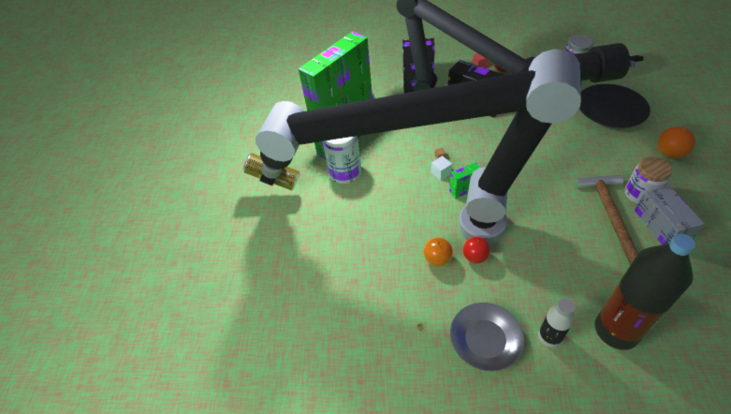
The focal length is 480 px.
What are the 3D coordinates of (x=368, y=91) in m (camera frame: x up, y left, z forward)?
(0.319, -0.008, 1.312)

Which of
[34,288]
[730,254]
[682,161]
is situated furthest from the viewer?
[682,161]

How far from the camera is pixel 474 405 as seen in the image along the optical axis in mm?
897

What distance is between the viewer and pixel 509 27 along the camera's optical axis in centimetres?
168.8

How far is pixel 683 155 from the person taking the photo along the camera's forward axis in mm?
1204

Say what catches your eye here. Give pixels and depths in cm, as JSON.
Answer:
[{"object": "box", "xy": [667, 214], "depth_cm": 104.7}, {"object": "block", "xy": [441, 168], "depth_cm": 123.4}, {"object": "bottle", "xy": [557, 323], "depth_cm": 88.2}]

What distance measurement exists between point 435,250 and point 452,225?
0.444 ft

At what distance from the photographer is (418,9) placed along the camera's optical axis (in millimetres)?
1141

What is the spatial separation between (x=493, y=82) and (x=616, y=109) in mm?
753

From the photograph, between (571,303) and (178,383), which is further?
(178,383)

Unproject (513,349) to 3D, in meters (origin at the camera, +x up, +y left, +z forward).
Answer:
(-0.283, -0.294, 0.944)

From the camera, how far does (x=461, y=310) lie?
1.00 metres

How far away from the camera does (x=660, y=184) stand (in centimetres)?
108.9

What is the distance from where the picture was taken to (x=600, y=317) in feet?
3.10

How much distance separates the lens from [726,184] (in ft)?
3.85

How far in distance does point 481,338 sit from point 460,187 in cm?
38.2

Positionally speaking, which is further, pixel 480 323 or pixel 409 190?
pixel 409 190

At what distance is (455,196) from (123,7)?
1.67m
